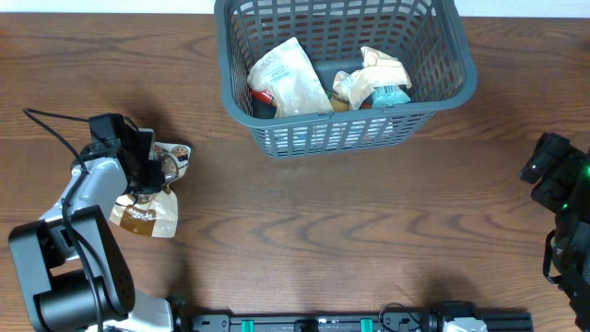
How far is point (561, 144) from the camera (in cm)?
46.1
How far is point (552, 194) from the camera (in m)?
0.47
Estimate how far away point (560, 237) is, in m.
0.38
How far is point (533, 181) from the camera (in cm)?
50.0
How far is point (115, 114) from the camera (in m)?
0.73
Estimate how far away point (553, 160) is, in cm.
47.2
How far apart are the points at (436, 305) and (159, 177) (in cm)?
56.1
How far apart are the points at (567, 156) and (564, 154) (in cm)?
1.2
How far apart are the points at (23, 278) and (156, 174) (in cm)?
40.1
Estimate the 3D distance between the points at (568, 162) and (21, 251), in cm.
58.2
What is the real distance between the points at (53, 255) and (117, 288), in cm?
9.1
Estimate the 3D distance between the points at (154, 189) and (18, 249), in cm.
38.7
